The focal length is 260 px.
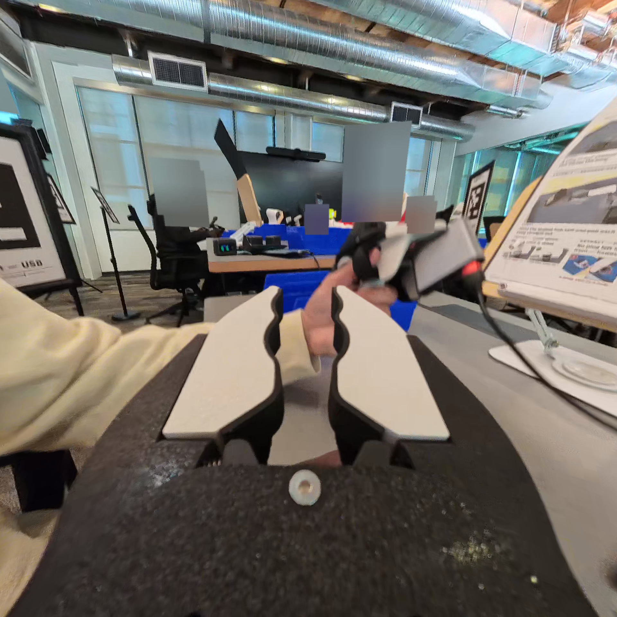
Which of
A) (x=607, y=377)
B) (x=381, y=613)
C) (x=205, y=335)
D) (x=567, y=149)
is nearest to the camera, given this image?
(x=381, y=613)

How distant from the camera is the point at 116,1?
7.276ft

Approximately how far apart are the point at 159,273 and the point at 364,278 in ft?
7.969

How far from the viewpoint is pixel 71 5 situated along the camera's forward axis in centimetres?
225.0

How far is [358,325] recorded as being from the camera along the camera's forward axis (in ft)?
0.321

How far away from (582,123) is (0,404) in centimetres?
630.0

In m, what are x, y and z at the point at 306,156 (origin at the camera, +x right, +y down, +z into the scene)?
(-0.031, -2.244, 3.818)

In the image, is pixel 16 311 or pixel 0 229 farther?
pixel 0 229

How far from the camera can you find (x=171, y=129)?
4.245 metres

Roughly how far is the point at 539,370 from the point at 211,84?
4.908 metres

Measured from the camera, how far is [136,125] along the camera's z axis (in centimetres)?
408.1

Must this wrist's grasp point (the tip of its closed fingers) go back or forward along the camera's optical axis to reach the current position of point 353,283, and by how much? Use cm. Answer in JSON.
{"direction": "forward", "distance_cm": 15.5}

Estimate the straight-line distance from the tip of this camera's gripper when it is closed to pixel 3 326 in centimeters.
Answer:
31.1

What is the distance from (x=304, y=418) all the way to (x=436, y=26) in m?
3.946

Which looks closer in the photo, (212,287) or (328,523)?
(328,523)

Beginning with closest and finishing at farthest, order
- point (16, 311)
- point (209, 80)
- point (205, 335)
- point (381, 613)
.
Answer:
point (381, 613) < point (205, 335) < point (16, 311) < point (209, 80)

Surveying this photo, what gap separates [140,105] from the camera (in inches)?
158.31

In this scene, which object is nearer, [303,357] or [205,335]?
[205,335]

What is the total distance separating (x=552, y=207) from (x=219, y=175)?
5.197 meters

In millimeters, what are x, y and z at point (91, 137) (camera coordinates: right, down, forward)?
(-3315, -2609, 3947)

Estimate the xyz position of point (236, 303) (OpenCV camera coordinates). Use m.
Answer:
(-0.205, -0.013, 0.739)

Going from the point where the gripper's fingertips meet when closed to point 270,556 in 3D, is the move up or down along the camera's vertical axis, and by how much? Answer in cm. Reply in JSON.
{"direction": "down", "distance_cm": 4.9}

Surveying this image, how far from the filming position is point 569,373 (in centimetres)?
40.3

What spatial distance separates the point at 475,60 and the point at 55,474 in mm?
5551

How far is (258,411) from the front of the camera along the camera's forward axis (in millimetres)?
67

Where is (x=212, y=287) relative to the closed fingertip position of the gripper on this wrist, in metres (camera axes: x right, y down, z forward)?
(-0.749, -0.153, 1.885)

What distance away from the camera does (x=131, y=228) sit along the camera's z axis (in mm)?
4494
